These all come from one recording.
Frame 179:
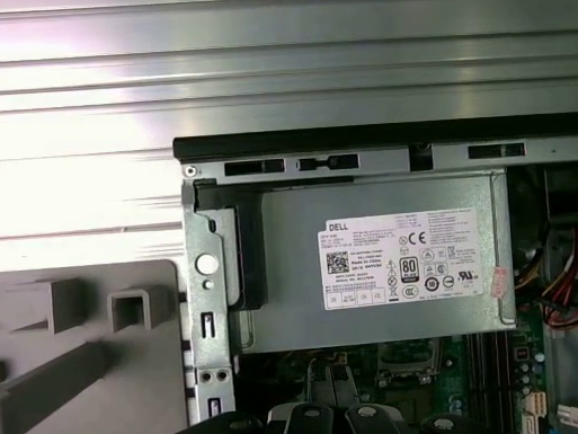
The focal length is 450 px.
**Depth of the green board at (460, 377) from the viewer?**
0.347 metres

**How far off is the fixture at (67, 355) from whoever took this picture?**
0.320 metres

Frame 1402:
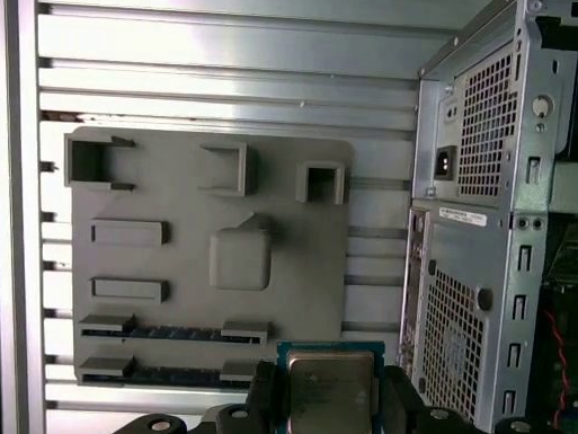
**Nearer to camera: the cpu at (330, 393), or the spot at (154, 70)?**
The cpu at (330, 393)

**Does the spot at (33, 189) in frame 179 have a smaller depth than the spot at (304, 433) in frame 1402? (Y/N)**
N

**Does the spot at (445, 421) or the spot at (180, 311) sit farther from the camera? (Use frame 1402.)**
The spot at (180, 311)

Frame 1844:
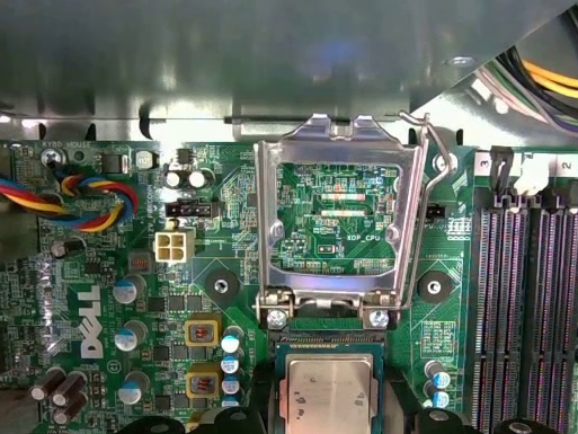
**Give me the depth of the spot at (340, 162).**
0.138 metres

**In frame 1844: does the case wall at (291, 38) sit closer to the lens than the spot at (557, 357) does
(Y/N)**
Y

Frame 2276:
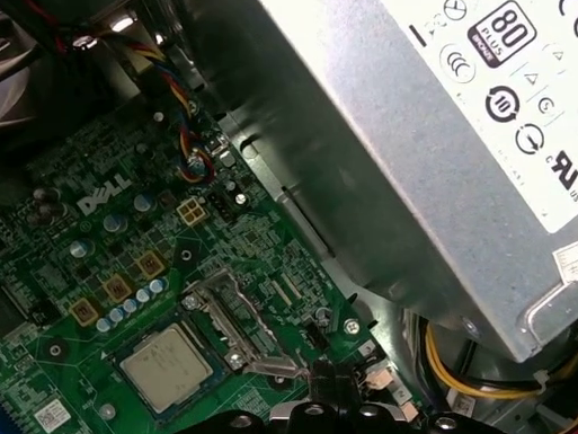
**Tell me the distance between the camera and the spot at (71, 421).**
0.210 metres

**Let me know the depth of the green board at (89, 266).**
0.215 metres

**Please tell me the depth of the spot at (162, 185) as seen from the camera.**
0.219 metres

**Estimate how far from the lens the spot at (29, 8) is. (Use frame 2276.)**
0.110 metres

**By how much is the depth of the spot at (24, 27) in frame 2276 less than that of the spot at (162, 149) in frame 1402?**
0.243 metres

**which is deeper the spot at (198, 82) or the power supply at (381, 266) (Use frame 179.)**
The spot at (198, 82)

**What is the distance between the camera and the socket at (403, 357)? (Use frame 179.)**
0.346 metres

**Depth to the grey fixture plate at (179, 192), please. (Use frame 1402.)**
0.355 metres

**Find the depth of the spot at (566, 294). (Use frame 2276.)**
0.080 metres

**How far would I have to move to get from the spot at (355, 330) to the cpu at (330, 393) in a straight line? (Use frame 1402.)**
0.222 metres

